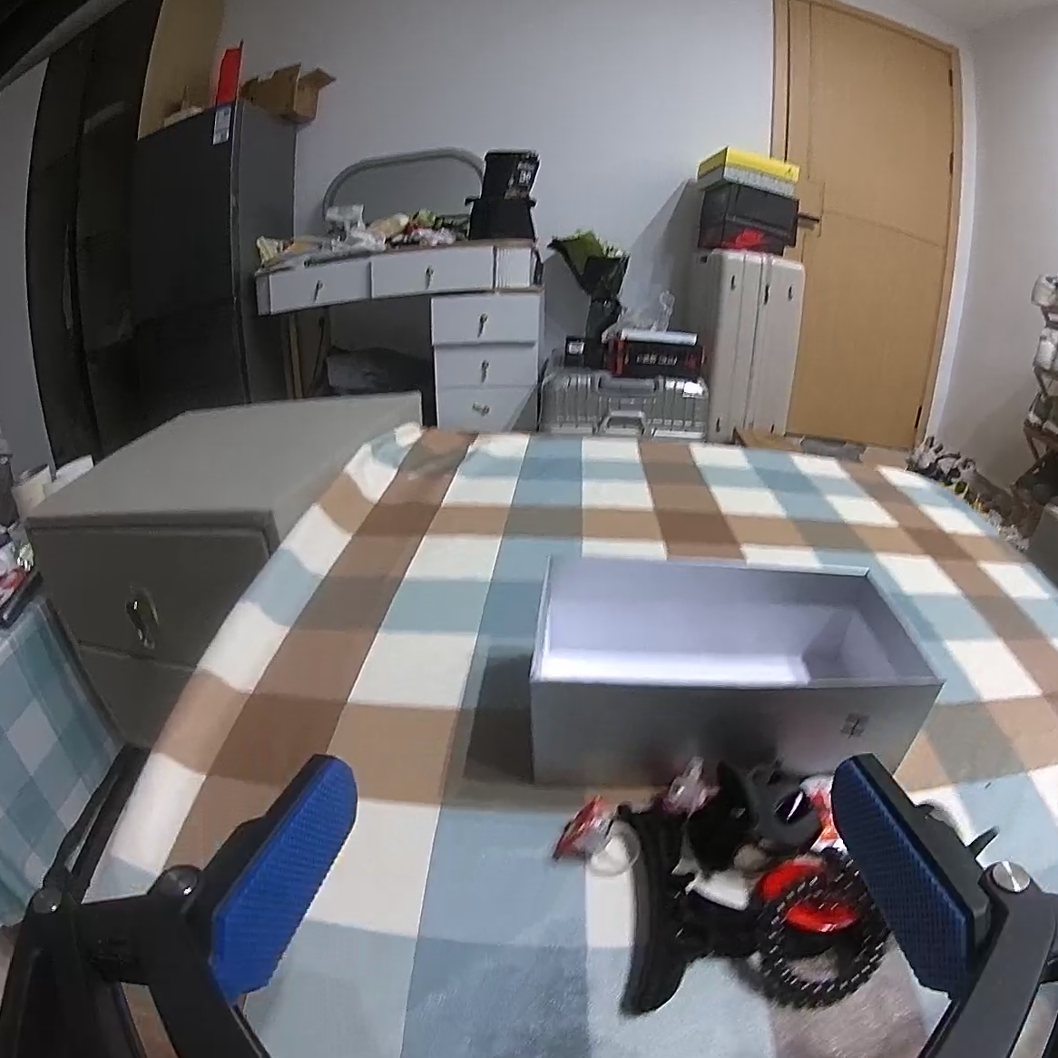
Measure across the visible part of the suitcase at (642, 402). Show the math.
Actual size: about 46.5 cm
Edges: (539, 397), (708, 406)
Size in pixels = sqrt((708 - 539)^2 + (406 - 397)^2) = 169 px
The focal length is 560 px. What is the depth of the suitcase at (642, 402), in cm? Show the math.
Depth = focal length * actual size / size in pixels = 560 * 46.5 / 169 = 154.1 cm
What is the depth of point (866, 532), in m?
0.479
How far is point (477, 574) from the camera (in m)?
0.382
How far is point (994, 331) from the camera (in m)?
1.654
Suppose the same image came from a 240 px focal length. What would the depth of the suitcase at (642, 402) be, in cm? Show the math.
Depth = focal length * actual size / size in pixels = 240 * 46.5 / 169 = 66.0 cm
